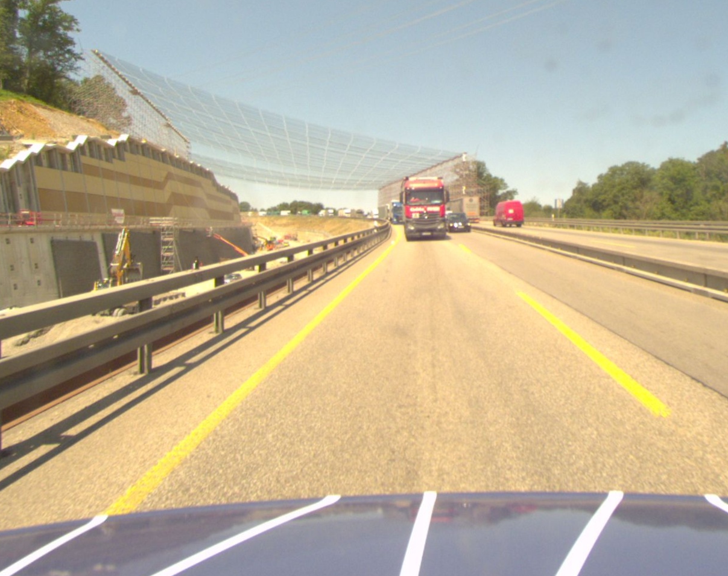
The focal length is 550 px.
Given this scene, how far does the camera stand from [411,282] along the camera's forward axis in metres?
13.7

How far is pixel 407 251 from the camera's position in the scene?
80.7ft

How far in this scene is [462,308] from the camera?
965cm

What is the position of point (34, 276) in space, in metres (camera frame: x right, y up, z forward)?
(-28.68, 1.43, 53.52)

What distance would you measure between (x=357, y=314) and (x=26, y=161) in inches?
2474

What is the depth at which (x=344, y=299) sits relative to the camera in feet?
37.2

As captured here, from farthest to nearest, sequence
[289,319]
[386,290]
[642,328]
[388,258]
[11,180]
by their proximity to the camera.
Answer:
[11,180] → [388,258] → [386,290] → [289,319] → [642,328]

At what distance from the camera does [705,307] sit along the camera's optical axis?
865 centimetres

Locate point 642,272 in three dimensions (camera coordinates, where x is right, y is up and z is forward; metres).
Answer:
(6.36, 0.34, 11.69)

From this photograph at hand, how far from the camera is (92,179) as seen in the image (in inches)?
2856

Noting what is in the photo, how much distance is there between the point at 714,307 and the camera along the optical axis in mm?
8508

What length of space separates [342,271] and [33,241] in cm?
4715

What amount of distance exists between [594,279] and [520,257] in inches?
262

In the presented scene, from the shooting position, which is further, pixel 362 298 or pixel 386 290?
pixel 386 290

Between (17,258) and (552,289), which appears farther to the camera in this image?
(17,258)

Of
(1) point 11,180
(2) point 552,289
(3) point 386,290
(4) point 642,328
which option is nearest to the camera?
(4) point 642,328

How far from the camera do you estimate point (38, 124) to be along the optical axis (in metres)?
83.2

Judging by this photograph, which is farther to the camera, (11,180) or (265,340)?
(11,180)

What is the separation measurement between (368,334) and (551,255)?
44.5 feet

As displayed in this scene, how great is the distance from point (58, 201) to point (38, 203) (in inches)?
134

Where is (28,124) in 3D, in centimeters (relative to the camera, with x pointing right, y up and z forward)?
(-4538, 2303, 8035)

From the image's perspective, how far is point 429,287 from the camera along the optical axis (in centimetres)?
1264

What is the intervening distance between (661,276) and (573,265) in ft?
16.7
